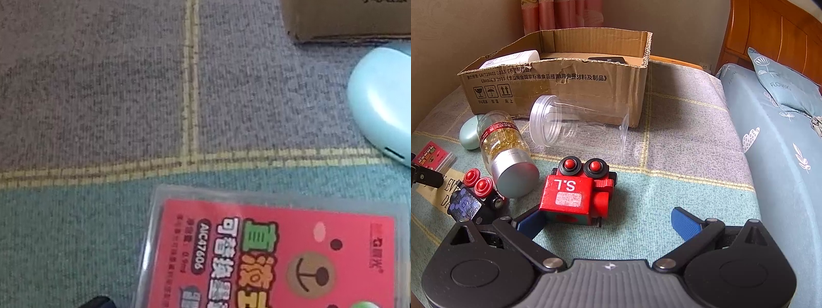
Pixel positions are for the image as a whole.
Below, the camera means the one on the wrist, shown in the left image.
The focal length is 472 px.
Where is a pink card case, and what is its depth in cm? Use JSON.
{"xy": [274, 281], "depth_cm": 14.4}
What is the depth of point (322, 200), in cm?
16.1
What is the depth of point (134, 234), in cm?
16.0
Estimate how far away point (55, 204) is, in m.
0.163
